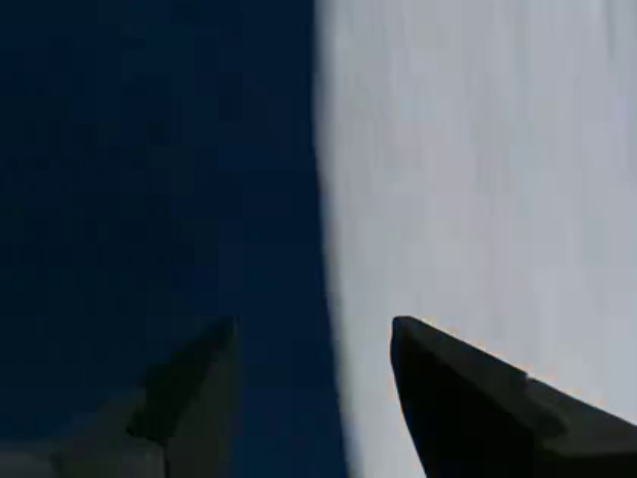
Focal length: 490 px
1. At what distance from the camera does point (196, 396) appear?
It's about 6.8 cm away.
2. Along the optical axis, what's the offset from point (173, 330) to point (490, 137)?
by 6.3 cm
3. Report the depth value at point (564, 87).
It's about 21.9 cm away.
4. Point (607, 184) is how far from the camera?
Roughly 24.4 cm.
5. I need to know if point (592, 49) is closer than 50 cm to the camera. Reply YES or NO.
YES
6. Point (361, 237) is less than 10 cm from camera, true? Reply YES or NO.
NO
